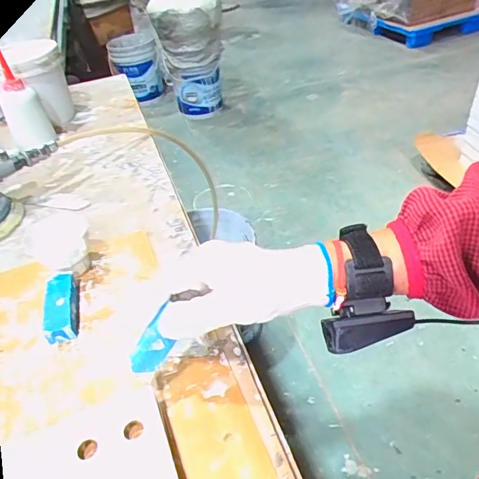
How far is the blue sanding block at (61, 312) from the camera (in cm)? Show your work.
Edges: (61, 272), (61, 343)
Actual size: about 7.0 cm
Size in the image = 343 - 272 = 71 px
Focal length: about 440 px
Depth = focal length * actual size / size in the image = 440 * 7.0 / 71 = 43.4 cm
